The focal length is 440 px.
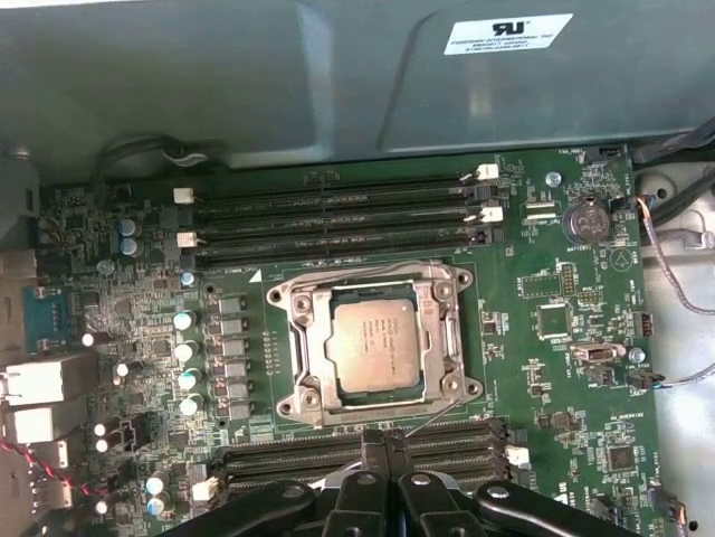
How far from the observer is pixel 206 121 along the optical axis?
0.549 ft

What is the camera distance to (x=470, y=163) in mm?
222

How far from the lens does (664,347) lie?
24.4cm

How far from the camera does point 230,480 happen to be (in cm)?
21.1

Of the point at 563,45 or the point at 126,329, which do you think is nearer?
the point at 563,45

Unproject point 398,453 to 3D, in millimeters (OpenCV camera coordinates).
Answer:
(12, 54, 133)

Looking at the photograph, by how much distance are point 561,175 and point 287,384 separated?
175 millimetres

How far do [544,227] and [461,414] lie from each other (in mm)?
104

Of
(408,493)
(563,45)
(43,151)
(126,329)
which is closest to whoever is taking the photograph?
(408,493)

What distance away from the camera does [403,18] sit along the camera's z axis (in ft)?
0.348

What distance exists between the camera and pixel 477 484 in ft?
0.704

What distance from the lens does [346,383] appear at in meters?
0.211

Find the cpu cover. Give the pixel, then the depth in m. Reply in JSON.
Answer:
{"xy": [305, 336], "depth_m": 0.213}

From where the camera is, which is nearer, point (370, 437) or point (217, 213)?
point (370, 437)

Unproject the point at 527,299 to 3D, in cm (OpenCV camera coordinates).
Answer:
(8.6, 1.3, 22.4)

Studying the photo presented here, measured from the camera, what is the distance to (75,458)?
20.2 cm

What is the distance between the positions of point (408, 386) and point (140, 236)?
0.150 m

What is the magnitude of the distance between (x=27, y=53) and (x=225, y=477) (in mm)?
180
